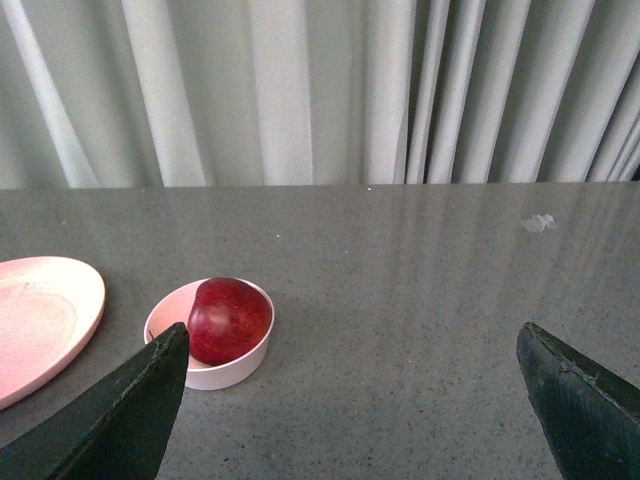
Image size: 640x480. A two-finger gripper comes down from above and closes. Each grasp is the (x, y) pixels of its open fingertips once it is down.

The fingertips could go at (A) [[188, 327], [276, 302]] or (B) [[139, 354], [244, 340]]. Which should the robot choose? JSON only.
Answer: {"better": "A", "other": "finger_hits_object"}

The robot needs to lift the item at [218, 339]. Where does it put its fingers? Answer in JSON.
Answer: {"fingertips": [[188, 322], [282, 320]]}

